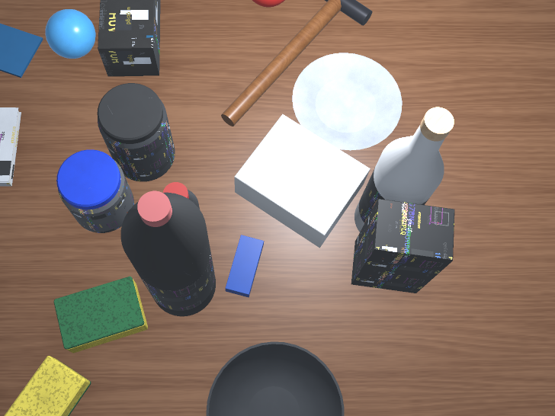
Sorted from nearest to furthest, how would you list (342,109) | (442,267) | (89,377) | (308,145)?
(442,267) → (89,377) → (308,145) → (342,109)

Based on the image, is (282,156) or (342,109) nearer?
(282,156)

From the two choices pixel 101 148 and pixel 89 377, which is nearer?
pixel 89 377

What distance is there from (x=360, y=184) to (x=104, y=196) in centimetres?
34.6

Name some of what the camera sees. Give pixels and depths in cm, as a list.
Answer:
- bottle (171, 251): 64.2 cm
- tile (9, 50): 99.9 cm
- plate (347, 100): 99.7 cm
- jar (94, 190): 82.1 cm

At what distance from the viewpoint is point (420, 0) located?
1.07 metres

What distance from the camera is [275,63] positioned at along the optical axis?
98.9cm

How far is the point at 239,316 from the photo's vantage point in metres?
0.88

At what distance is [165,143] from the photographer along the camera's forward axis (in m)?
0.87

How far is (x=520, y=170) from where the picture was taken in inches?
38.41

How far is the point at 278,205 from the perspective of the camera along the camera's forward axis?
875mm

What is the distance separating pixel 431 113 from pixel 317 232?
26.6 centimetres

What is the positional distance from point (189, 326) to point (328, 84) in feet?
1.37

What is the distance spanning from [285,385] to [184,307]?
0.17 meters

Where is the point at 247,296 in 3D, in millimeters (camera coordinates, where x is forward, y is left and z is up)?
(883, 41, -118)

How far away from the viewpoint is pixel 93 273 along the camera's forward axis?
2.928 ft

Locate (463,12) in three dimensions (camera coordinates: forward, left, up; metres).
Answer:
(1.068, -0.303, 0.318)

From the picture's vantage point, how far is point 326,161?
900 millimetres
